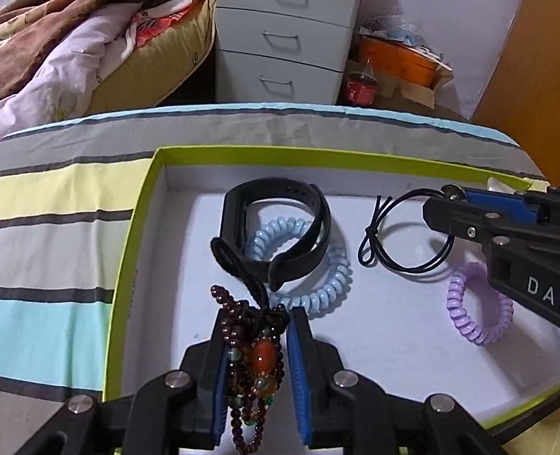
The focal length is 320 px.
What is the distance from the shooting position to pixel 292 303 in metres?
0.144

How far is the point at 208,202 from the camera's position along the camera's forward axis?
18.2cm

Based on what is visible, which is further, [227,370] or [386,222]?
[386,222]

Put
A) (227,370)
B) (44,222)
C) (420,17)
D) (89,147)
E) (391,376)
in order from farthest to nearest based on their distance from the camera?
(420,17)
(89,147)
(44,222)
(391,376)
(227,370)

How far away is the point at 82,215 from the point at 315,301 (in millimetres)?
143

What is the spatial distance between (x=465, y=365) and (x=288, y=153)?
0.154m

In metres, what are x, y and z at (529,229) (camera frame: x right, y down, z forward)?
(0.099, 0.000, 0.098)

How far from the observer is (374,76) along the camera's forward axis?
0.969 metres

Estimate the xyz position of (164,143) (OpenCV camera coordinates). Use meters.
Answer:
(-0.081, -0.060, 0.211)

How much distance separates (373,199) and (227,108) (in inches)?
5.38

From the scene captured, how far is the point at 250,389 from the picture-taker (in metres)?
0.093

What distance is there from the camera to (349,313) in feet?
0.498

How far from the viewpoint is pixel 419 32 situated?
39.20 inches

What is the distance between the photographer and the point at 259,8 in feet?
2.352

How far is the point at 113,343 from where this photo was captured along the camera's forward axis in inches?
3.95

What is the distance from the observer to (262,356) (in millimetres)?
98

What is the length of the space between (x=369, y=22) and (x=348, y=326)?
4.067 feet

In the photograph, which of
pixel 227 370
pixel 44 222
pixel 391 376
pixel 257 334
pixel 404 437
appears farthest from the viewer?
pixel 44 222

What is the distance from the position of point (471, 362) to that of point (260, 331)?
4.85 inches

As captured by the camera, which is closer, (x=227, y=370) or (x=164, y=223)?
(x=227, y=370)

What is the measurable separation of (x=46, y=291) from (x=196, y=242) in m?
0.089

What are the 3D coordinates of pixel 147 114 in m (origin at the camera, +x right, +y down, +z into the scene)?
(-0.106, -0.092, 0.232)

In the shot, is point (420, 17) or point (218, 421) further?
point (420, 17)
